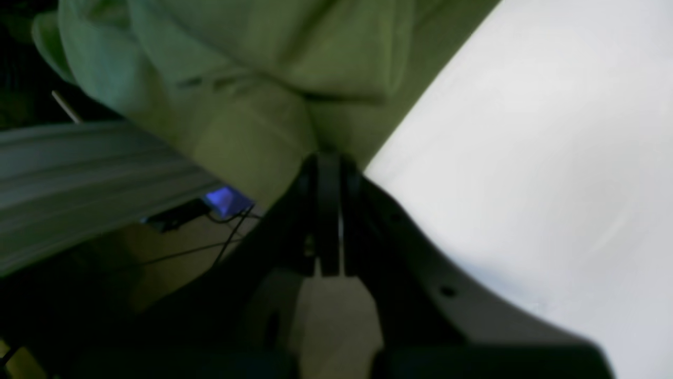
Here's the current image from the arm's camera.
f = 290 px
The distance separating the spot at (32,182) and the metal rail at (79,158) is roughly 1.2 inches.
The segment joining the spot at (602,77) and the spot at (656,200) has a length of 2.4 inches.
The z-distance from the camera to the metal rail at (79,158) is 7.1 inches.
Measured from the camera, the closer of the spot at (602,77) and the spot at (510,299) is the spot at (602,77).
